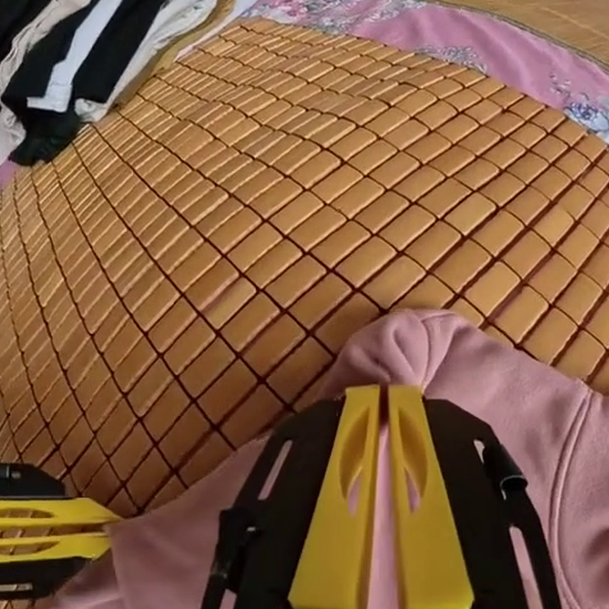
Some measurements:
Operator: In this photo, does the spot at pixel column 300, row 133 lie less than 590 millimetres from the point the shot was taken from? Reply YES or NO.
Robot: YES.
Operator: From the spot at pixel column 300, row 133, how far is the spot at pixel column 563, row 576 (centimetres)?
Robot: Around 39.5 centimetres.
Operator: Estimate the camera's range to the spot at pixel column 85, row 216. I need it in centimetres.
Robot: Around 37.8 centimetres.
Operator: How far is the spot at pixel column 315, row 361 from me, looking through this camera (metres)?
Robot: Around 0.218 metres.
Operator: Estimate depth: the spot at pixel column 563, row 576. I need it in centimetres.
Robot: Around 11.6 centimetres.
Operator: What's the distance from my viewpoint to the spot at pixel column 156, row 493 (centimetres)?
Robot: Around 20.9 centimetres.
